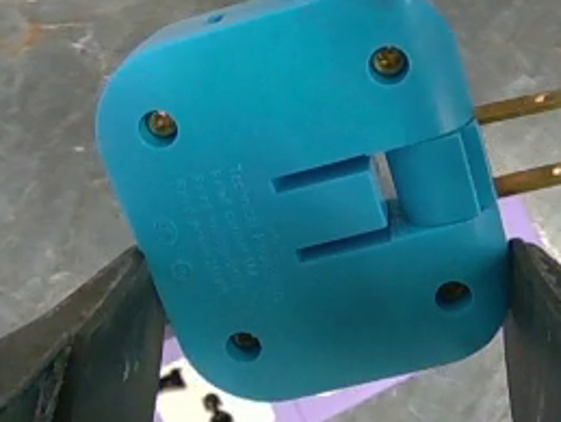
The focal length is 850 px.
Point to a blue plug.

(293, 187)

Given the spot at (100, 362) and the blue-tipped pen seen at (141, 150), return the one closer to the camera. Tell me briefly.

I can't see the blue-tipped pen here.

What is the distance between the camera and the spot at (252, 150)? (Unit: cm) Tell me briefly.

Its depth is about 12.8cm.

camera to the spot at (37, 345) longer than camera to the spot at (152, 57)? Reply YES or NO.

NO.

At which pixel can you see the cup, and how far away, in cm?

I can't tell, because I don't see any cup.

